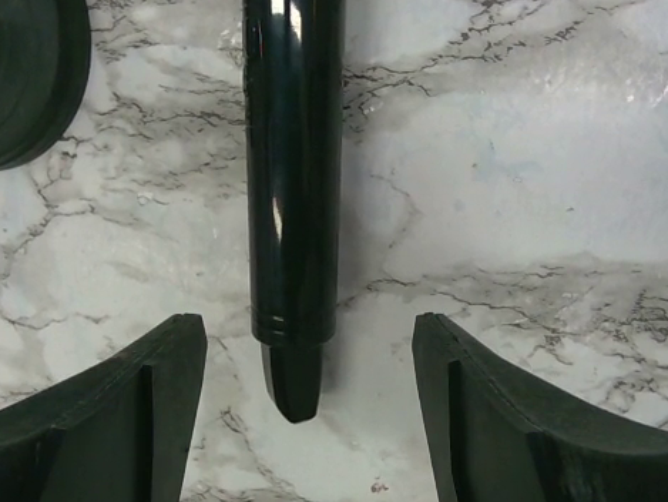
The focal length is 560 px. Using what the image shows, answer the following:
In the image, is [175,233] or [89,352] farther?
[89,352]

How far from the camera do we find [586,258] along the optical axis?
201 millimetres

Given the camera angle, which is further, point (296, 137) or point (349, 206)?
point (349, 206)

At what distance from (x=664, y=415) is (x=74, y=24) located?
0.268 m

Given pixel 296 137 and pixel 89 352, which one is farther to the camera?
pixel 89 352

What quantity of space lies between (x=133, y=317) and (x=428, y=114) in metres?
0.150

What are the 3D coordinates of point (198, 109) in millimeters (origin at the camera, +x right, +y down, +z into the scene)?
(-53, -55, 217)

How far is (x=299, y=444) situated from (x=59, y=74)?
0.178 meters

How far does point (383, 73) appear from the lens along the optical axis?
0.201 metres

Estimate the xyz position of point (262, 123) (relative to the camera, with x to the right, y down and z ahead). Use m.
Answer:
(-0.023, -0.041, 0.179)

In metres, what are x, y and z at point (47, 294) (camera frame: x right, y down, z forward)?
(-0.129, 0.019, 0.249)

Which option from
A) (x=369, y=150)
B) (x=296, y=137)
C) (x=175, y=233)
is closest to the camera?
(x=296, y=137)

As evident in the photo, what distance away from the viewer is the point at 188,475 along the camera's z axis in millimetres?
256

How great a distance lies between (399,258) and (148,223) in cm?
10.4

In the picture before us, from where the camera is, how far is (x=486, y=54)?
0.633 ft

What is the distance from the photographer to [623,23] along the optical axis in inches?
7.20

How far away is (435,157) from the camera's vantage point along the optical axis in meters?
0.204

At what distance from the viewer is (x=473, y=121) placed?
19.9 cm

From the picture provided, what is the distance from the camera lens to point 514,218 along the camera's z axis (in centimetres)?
20.3

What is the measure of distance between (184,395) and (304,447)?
12.6 centimetres

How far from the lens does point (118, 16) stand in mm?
215

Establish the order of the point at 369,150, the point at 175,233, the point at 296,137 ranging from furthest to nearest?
the point at 175,233 → the point at 369,150 → the point at 296,137

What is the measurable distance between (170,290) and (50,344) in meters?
0.069
